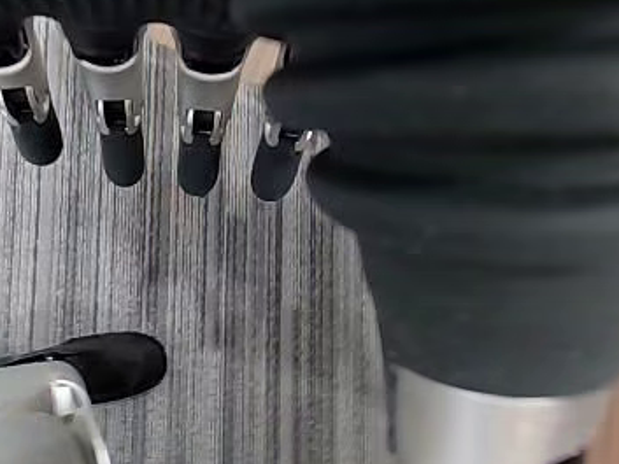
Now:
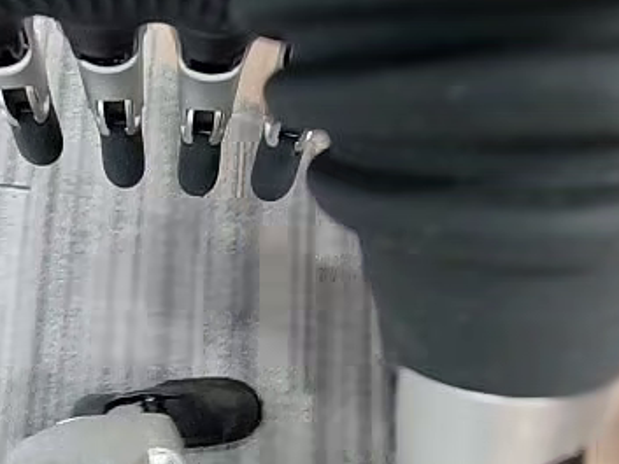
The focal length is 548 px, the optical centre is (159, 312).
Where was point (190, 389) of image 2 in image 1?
[94, 345]
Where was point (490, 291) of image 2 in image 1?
on the gripper
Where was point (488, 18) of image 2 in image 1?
on the gripper
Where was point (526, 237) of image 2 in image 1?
on the gripper
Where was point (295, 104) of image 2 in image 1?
on the gripper
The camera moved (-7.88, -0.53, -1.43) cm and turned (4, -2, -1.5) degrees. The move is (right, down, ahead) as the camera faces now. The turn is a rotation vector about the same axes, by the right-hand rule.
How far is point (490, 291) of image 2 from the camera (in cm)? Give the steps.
Same point in image 1: it moves with the camera, so can't triangulate
Depth by eye ~ 5.8 cm
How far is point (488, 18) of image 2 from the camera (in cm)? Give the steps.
Same point in image 1: it moves with the camera, so can't triangulate
Depth by eye ~ 4.7 cm
